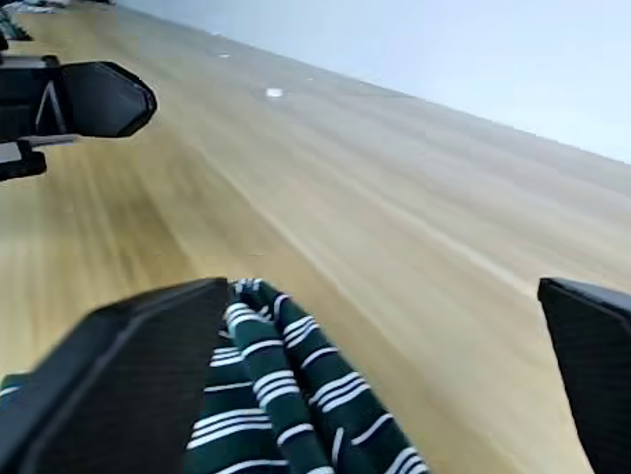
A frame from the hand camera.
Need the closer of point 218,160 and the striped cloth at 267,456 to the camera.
the striped cloth at 267,456

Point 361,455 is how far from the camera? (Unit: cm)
16.5 cm

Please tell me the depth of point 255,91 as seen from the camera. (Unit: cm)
74.6 cm

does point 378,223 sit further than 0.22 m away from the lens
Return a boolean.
true

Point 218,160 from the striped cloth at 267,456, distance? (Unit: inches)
13.7 in

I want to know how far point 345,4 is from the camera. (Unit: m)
0.806 m

